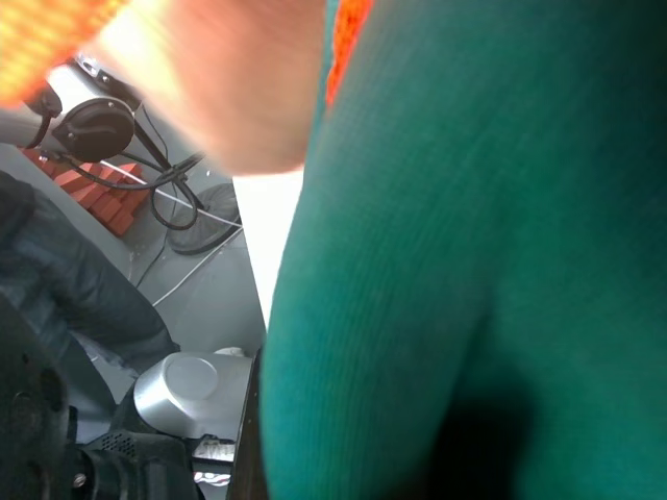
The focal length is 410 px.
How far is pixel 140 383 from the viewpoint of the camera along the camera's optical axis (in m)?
0.406

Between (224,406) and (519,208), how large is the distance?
1.321 ft

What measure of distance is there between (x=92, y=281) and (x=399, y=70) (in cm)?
93.4

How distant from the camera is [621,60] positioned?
0.047 m

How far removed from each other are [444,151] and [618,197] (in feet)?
0.074

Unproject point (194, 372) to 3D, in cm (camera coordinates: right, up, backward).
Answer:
(-13.1, -12.0, -40.2)

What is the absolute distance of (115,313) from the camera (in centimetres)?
88.0

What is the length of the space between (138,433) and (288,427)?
365 mm

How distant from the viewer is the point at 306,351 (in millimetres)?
53

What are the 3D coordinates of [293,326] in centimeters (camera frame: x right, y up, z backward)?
(-0.5, -1.0, -5.5)

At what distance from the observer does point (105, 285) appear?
2.827 feet

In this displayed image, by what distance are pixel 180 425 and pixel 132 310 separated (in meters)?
0.597

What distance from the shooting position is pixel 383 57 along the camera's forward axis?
49 mm

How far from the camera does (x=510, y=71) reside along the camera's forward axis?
0.048 metres

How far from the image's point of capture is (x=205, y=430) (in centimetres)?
39.9

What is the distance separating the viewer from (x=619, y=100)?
0.048 metres

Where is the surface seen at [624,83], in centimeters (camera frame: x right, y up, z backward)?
(3.5, 1.9, -4.8)
